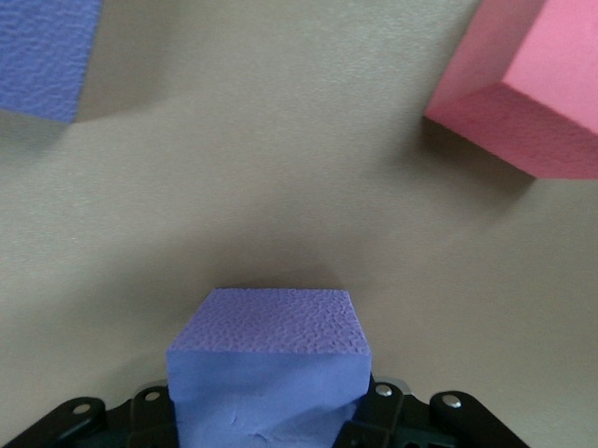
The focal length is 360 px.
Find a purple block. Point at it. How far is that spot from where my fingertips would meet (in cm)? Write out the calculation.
Where the fingertips would meet: pixel (277, 356), depth ≈ 16.4 cm
Purple block: pixel (271, 364), depth ≈ 10.3 cm
Ahead = object depth − fingertip depth = 10.3 − 16.4 = -6.1 cm
Right of the fingertips ≈ 0.2 cm
Down from the fingertips ≈ -2.0 cm
Straight-line distance = √(ahead² + right² + down²) = √((-6.1)² + 0.2² + (-2.0)²) = 6.4 cm
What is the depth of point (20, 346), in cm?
16.5
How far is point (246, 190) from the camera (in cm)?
15.7
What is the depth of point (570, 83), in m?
0.097
